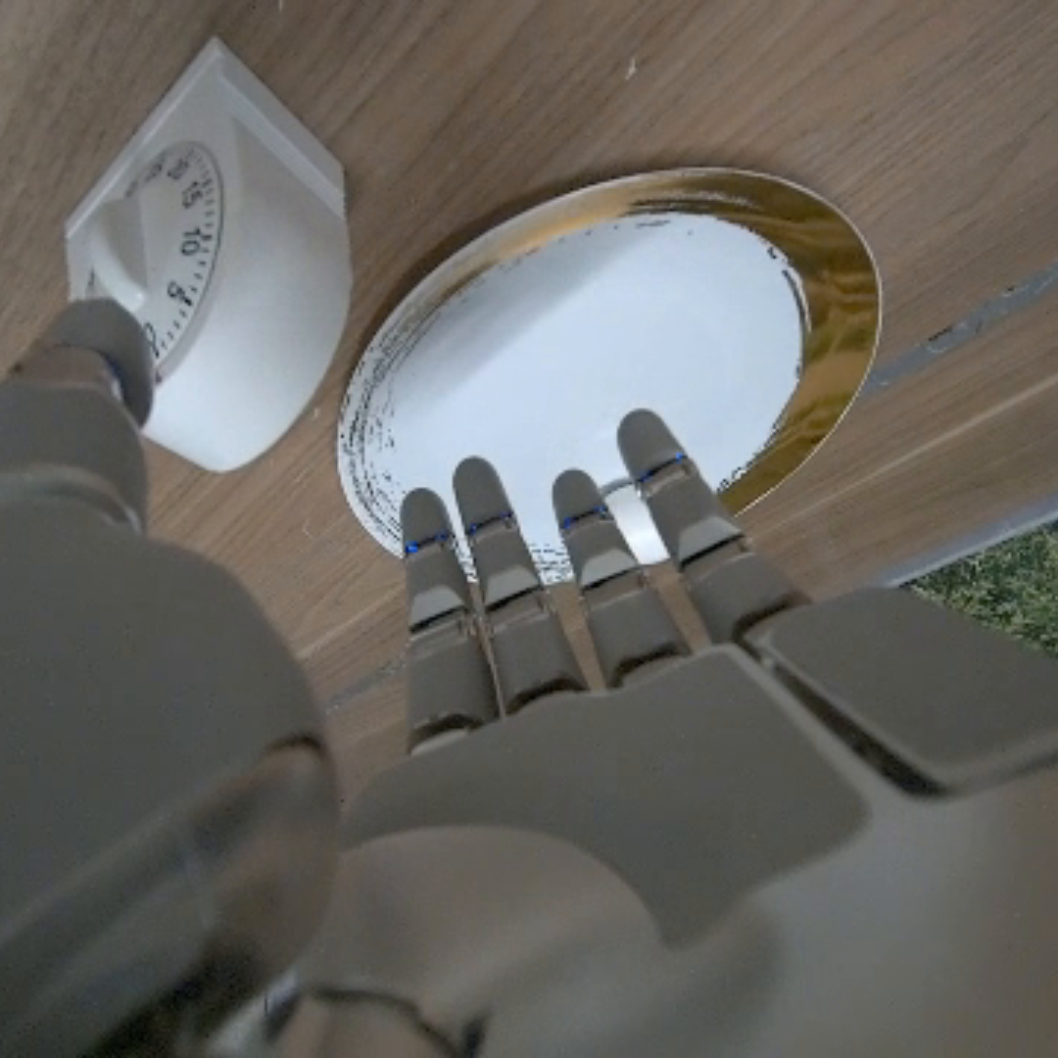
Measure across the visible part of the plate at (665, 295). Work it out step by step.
Real span ≈ 24.3 cm
Edge pixels: (363, 523), (851, 227)
Apparent span = √((851 − 363)² + (523 − 227)²) = 571 px
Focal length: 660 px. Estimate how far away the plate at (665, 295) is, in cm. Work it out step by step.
Depth = focal length × real span / apparent span = 660 × 24.3 / 571 = 28.1 cm
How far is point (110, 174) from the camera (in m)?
0.199
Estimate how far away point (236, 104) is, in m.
0.173
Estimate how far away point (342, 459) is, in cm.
30.0
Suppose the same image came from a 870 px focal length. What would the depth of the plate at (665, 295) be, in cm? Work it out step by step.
Depth = focal length × real span / apparent span = 870 × 24.3 / 571 = 37.0 cm
